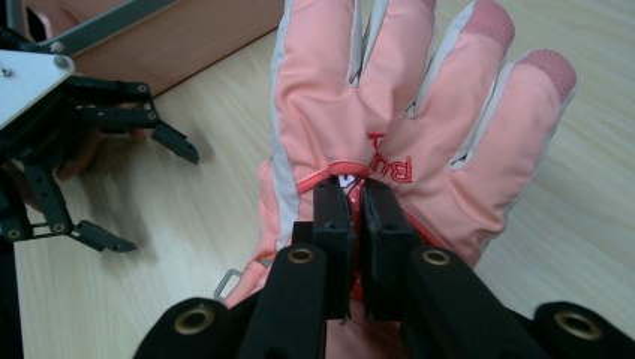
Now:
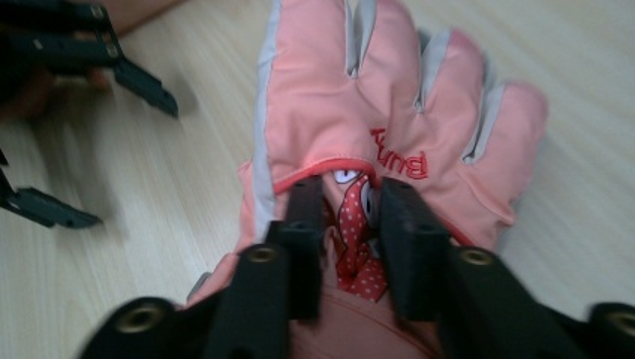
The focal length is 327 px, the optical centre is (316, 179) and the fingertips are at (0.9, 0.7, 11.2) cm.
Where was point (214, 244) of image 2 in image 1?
[233, 262]
